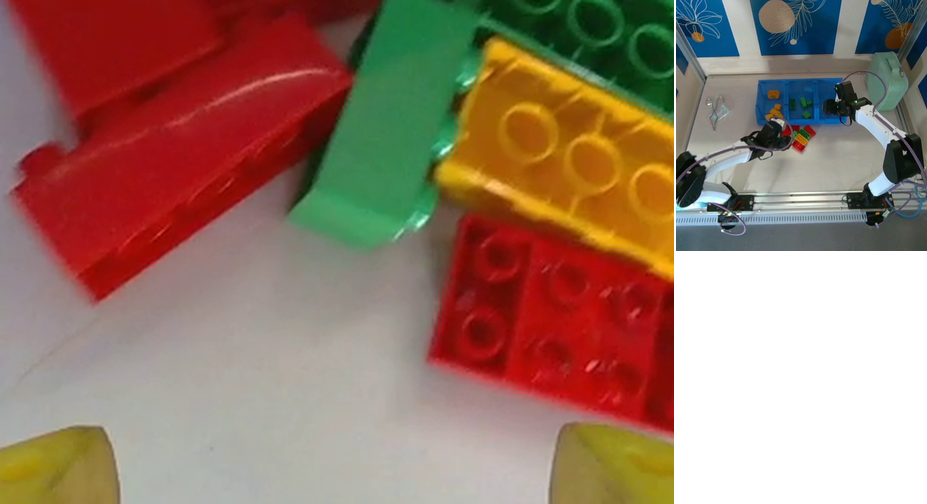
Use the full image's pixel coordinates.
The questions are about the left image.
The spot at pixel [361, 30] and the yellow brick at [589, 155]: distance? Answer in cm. 6.0 centimeters
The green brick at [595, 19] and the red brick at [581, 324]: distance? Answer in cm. 7.1 centimeters
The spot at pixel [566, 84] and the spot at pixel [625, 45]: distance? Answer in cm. 2.0 centimeters
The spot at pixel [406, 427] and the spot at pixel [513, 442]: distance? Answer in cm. 2.5 centimeters
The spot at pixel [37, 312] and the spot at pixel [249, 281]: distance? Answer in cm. 4.4 centimeters
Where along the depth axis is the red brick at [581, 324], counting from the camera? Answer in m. 0.169 meters
